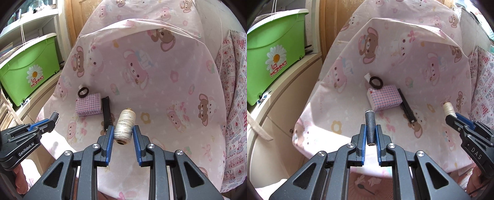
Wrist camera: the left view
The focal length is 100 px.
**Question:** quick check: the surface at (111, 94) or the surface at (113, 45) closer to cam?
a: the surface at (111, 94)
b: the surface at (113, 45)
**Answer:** b

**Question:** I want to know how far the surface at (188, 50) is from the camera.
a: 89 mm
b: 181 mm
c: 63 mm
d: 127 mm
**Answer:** d

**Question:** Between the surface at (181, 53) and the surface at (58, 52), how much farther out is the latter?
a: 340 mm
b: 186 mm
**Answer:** a

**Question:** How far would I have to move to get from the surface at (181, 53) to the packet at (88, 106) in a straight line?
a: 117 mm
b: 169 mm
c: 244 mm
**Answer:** c

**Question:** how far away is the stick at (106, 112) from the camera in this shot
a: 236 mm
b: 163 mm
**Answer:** a

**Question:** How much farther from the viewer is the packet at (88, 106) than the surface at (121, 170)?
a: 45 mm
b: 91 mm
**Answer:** b

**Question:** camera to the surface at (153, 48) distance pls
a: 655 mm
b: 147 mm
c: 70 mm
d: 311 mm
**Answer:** b

